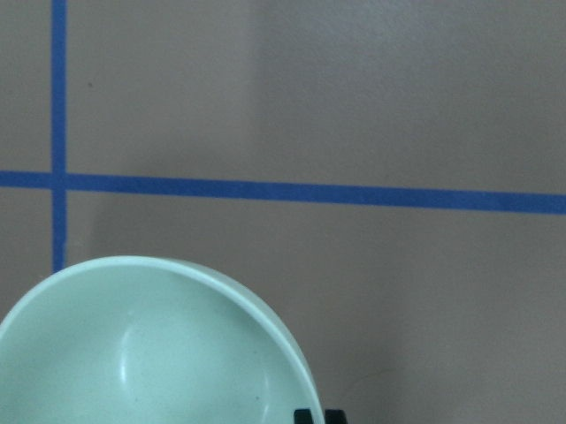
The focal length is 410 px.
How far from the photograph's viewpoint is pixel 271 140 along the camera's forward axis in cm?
22.9

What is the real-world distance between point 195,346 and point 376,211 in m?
0.12

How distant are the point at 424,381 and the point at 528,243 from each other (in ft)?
0.30

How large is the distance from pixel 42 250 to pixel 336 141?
0.632 feet

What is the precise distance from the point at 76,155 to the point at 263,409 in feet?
0.59

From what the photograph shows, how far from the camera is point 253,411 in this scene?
0.19 meters

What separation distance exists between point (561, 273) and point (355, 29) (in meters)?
0.17

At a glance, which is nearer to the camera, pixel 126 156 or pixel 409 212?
pixel 409 212

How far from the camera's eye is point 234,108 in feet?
0.76

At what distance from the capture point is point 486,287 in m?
0.22

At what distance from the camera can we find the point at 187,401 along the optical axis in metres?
0.20

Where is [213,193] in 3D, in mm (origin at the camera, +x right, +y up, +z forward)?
(-40, 10, 236)

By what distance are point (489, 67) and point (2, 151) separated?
0.943ft

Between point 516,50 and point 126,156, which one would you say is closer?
point 516,50

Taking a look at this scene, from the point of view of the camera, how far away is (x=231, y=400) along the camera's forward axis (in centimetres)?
19.5

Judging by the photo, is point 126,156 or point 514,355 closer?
point 514,355

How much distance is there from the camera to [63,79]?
0.24 metres

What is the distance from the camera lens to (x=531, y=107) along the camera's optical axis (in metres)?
0.21

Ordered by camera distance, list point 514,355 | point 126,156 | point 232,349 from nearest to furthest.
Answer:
point 232,349 → point 514,355 → point 126,156

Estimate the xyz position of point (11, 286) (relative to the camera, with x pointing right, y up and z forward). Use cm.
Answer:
(-17.3, -4.8, 25.9)

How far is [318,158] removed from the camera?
22.6cm

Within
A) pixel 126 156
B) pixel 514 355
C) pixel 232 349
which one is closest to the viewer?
pixel 232 349

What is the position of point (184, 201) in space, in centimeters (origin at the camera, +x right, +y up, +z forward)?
(-5.8, 0.5, 23.9)
